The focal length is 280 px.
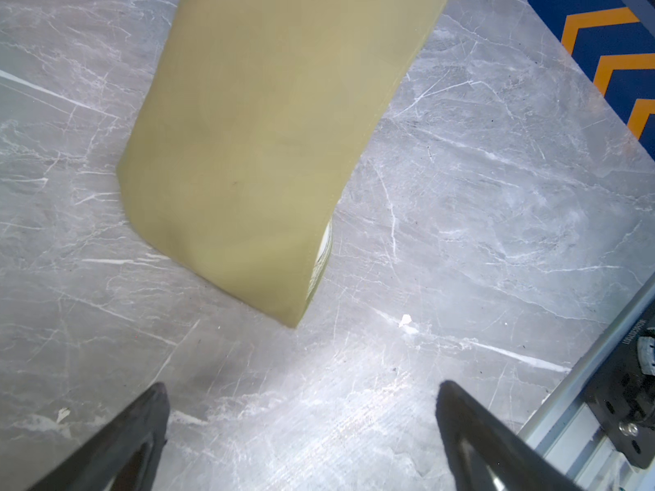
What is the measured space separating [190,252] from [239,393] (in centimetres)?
10.0

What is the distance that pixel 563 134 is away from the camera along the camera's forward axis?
1.265ft

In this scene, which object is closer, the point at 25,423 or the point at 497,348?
the point at 25,423

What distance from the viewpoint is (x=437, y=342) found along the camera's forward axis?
24.9 centimetres

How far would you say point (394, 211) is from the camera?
27.3 cm

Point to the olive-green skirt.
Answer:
(254,148)

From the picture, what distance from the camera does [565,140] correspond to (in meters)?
0.383

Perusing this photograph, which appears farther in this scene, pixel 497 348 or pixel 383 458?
pixel 497 348

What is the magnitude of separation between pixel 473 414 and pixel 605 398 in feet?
0.989

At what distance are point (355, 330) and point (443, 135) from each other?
0.757 feet

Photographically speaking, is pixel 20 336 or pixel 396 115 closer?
pixel 20 336

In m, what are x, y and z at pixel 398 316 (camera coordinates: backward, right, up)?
(-0.245, 0.060, -0.057)

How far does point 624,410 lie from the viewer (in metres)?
0.277

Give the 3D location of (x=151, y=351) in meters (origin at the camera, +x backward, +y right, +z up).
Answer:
(-0.182, -0.122, -0.068)

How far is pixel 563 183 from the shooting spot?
1.172ft

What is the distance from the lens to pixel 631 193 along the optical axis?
391 mm

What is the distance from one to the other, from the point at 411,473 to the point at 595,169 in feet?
1.354

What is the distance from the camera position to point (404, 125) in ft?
1.007
